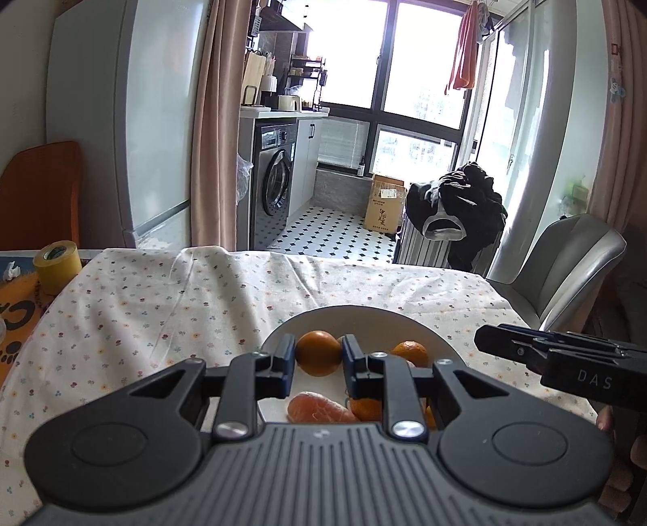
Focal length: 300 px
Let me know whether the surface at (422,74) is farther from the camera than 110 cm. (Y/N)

Y

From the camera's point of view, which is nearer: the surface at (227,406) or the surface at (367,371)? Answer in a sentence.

Of the surface at (367,371) and the surface at (227,406), the one nearer the lens is the surface at (227,406).

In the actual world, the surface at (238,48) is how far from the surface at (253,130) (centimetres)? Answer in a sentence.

Taking depth into account, the surface at (238,48) and the surface at (253,130) are 50 cm apart.

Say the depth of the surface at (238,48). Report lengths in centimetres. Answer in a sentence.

The camera's distance to the surface at (238,48) comes out to 91 cm.

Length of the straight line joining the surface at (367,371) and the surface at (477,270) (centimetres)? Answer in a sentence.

The estimated distance from the surface at (477,270) to the surface at (367,371) is 136 cm.

